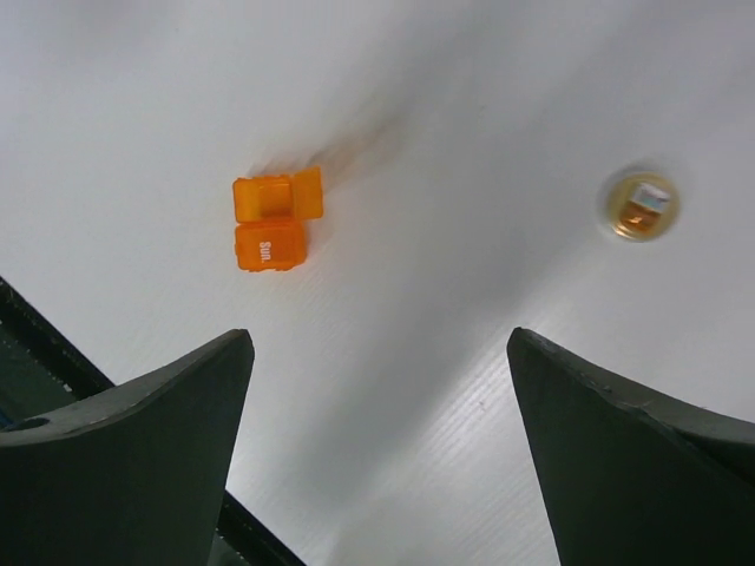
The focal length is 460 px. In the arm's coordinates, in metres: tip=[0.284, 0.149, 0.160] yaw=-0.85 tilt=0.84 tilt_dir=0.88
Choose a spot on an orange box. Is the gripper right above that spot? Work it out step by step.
Orange box: pixel (266, 244)
Spot straight below the gripper: (422, 298)
Gap right in the image ≈ -0.094 m
Gap up in the image ≈ 0.034 m
Image right, in the arm's axes = (cos(yaw), sin(yaw)) = (cos(-0.85), sin(-0.85)) = (0.660, -0.751)
Image up, in the arm's axes = (-sin(yaw), cos(yaw)) = (0.751, 0.660)
Move = gap right × image right + gap up × image up = -0.094 × (0.660, -0.751) + 0.034 × (0.751, 0.660) = (-0.037, 0.093) m
Target = tip + move = (0.284, 0.149) + (-0.037, 0.093) = (0.247, 0.242) m
Distance to move = √((-0.037)² + 0.093²) = 0.100 m
Lined up (within 0.02 m)? 0.100 ≥ 0.02, so no
